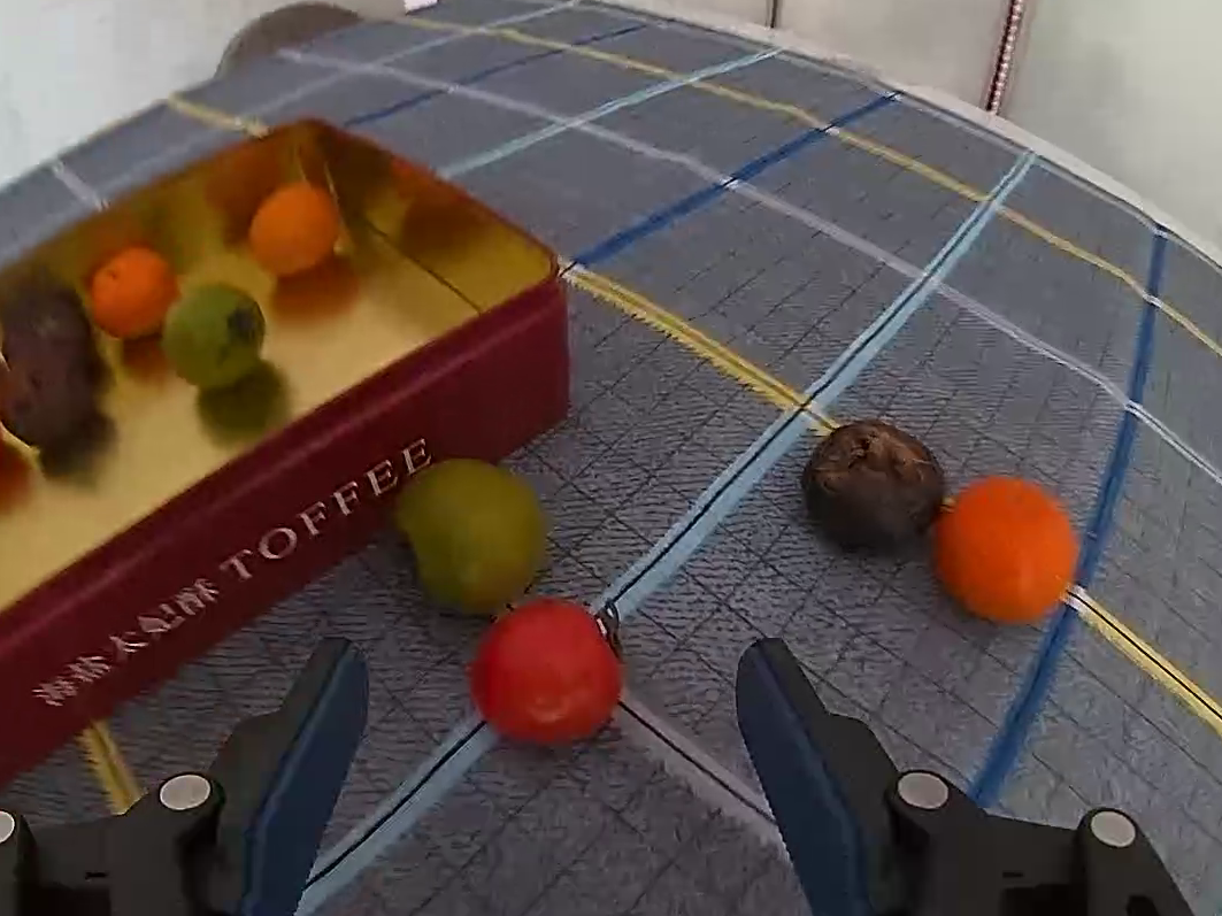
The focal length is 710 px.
To slide the brown fruit at 873,484 away from the red fruit at 546,671, which way do I push it, left or right, from the camera's view?
A. left
B. right
Answer: B. right
Would the orange fruit at 1006,547 be in the half of this photo touching the neighbouring image if the neighbour went on the right?
A. no
B. yes
Answer: B. yes
If you nudge a selection box from the red fruit at 546,671 to the brown fruit at 873,484 on this image using arrow keys, do you press left or right?
A. right
B. left
Answer: A. right
